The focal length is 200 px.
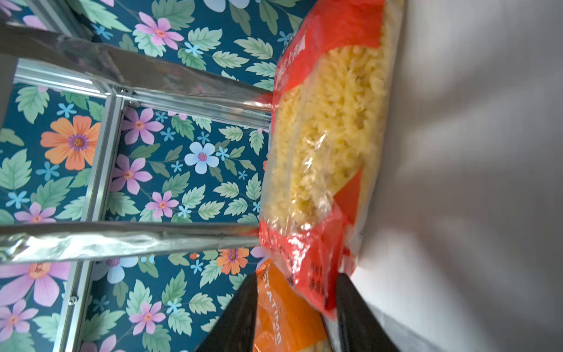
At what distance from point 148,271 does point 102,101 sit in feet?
1.35

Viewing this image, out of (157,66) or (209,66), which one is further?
(209,66)

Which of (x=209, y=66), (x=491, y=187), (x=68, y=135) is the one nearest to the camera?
(x=491, y=187)

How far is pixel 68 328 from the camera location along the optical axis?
386 mm

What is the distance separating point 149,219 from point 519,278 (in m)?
0.62

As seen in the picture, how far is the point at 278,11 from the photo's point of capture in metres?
0.30

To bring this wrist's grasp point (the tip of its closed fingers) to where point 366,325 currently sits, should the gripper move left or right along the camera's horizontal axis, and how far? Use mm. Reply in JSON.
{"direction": "right", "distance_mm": 24}

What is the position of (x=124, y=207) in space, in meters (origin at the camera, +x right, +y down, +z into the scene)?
(-0.415, 0.086, 0.475)

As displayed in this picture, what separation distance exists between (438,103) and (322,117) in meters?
0.06

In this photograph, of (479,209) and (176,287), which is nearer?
(479,209)

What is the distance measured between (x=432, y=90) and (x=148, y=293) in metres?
0.65

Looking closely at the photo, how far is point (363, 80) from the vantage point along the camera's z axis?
10.9cm

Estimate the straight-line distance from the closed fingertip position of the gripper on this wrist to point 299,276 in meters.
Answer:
0.03

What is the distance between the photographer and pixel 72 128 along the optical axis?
45.4 cm

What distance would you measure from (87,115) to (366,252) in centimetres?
66.5

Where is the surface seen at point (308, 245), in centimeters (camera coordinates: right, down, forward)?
(0.8, 4.2, 11.8)

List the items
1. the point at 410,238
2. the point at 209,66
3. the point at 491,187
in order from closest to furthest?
the point at 491,187 → the point at 410,238 → the point at 209,66

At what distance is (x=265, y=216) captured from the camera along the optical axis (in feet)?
0.58

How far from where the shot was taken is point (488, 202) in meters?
0.08

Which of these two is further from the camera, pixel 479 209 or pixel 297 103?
pixel 297 103

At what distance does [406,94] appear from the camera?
11.7 cm

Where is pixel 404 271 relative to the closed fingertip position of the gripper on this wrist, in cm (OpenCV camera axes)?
(6.2, 0.2, 1.4)

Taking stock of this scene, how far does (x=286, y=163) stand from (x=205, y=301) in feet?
1.80

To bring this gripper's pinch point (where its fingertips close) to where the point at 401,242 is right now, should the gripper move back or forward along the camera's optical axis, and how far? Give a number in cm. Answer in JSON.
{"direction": "forward", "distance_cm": 1.7}

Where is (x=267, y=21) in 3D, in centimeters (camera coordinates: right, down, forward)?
(-4.5, -22.7, 31.9)

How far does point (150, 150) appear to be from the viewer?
51.6 cm

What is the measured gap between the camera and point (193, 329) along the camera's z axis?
0.50m
